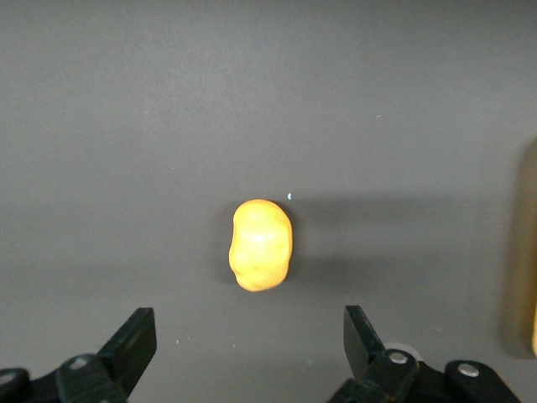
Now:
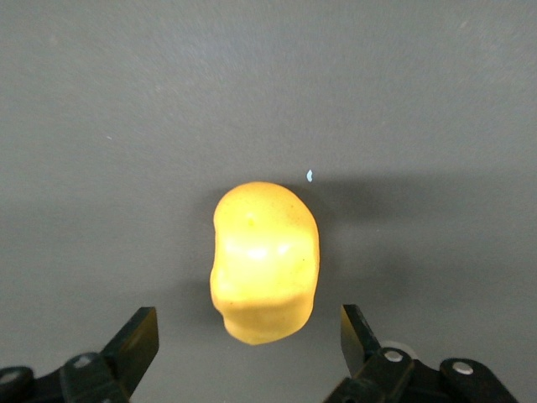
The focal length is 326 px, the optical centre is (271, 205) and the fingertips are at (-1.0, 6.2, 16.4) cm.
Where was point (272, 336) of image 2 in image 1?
[264, 286]
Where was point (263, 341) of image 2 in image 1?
[259, 289]
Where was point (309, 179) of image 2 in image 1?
[289, 198]
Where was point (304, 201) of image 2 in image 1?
[285, 212]
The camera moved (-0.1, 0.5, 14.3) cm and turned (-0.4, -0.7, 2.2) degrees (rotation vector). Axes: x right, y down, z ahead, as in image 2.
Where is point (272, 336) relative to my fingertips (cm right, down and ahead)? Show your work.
Match in image 1: (264, 286)
Lens distortion: small
Without the rotation = (264, 286) rotated by (0.4, 0.7, -2.2) degrees = (271, 284)
Shift in y = 284 − 336 = -52 px
Pixels from centre = 284 − 205 = 79 px
Depth = (focal length × move down − pixels from centre × move ahead) / shift = (326 × 0.5 − 79 × 14.3) / (-52) = (163 − 1129.7) / (-52) = -966.7 / (-52) = 18.6 cm
Right of the camera = (x − centre x) × depth / focal length = (272 − 271) × 18.6 / 326 = 0.1 cm
Down from the camera = (y − centre y) × depth / focal length = (336 − 205) × 18.6 / 326 = 7.5 cm
Offset = (right, down, depth) − fingertips = (0.1, 7.5, 18.6) − (-1.0, 6.2, 16.4) = (1.1, 1.3, 2.2) cm
If I closed now, would that point be between the fingertips? no
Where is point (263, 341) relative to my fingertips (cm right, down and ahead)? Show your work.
Match in image 1: (259, 289)
Lens distortion: small
Without the rotation = (259, 289) rotated by (0.4, 0.7, -2.2) degrees = (266, 287)
Shift in y = 287 − 341 = -54 px
Pixels from centre = 287 − 205 = 82 px
Depth = (focal length × move down − pixels from centre × move ahead) / shift = (326 × 0.5 − 82 × 14.3) / (-54) = (163 − 1172.6) / (-54) = -1009.6 / (-54) = 18.7 cm
Right of the camera = (x − centre x) × depth / focal length = (263 − 271) × 18.7 / 326 = -0.5 cm
Down from the camera = (y − centre y) × depth / focal length = (341 − 205) × 18.7 / 326 = 7.8 cm
Offset = (right, down, depth) − fingertips = (-0.5, 7.8, 18.7) − (-1.0, 6.2, 16.4) = (0.5, 1.6, 2.3) cm
If I closed now, would that point be between the fingertips? no
